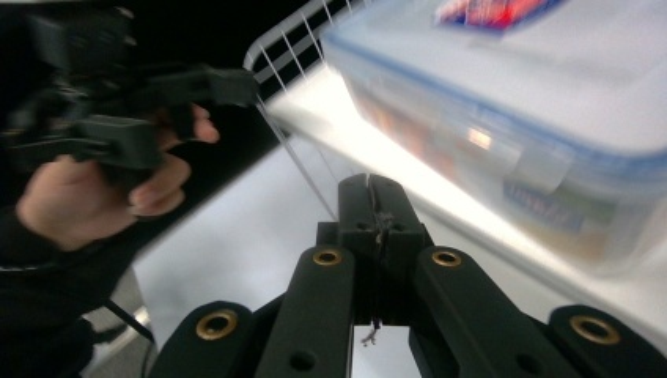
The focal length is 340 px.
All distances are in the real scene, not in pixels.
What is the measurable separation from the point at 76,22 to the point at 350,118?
18.8 cm

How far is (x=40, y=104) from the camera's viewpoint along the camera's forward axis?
0.673ft

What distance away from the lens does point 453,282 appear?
0.064 meters

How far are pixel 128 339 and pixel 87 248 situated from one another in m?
1.285

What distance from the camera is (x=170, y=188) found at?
0.260 metres

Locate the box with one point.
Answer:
[537,103]

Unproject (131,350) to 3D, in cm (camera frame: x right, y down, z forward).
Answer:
(-75.8, 60.8, 127.6)

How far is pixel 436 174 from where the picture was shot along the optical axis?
196 mm

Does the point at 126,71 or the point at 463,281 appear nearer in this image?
the point at 463,281

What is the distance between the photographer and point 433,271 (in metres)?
0.068

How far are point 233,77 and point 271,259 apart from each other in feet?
0.959

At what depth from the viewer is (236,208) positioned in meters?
0.571

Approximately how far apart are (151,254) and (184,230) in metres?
0.066

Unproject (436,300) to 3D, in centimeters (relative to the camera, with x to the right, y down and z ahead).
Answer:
(1.9, 2.1, 6.3)

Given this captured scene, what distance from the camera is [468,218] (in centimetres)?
17.1

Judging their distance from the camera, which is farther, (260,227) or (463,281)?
(260,227)

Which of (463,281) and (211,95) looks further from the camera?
(211,95)

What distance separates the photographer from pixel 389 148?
22.4 cm
